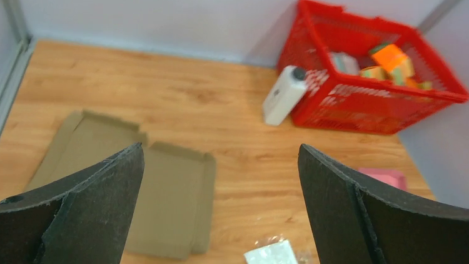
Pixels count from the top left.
1. If the robot must push one through a tight opening, which is the riskier choice, the red basket near column 349, row 102 or the white bottle near column 287, row 92?
the red basket
2. True or false: the white bottle near column 287, row 92 is not larger than the red basket near column 349, row 102 in real life?
true
